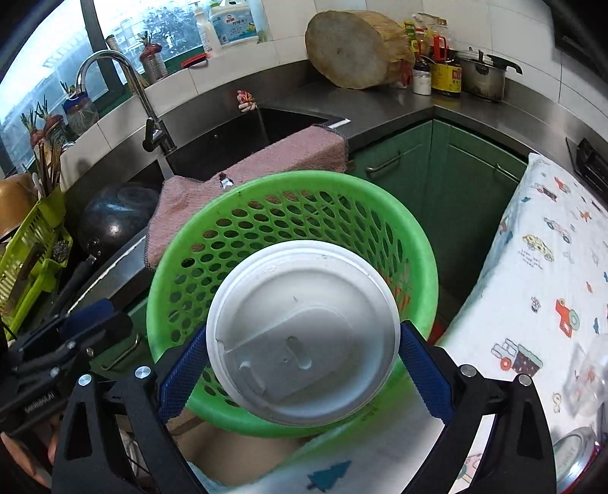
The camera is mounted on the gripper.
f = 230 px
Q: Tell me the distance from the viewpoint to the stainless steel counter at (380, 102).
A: The stainless steel counter at (380, 102) sits about 49.1 cm away.
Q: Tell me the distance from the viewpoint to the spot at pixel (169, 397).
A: The spot at pixel (169, 397) sits about 6.2 cm away.
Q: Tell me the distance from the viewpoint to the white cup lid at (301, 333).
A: The white cup lid at (301, 333) sits about 9.2 cm away.
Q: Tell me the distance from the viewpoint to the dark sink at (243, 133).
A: The dark sink at (243, 133) sits about 63.4 cm away.
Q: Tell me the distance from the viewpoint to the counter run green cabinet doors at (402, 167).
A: The counter run green cabinet doors at (402, 167) sits about 53.7 cm away.
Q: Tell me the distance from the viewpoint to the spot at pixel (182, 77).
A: The spot at pixel (182, 77) sits about 48.9 cm away.
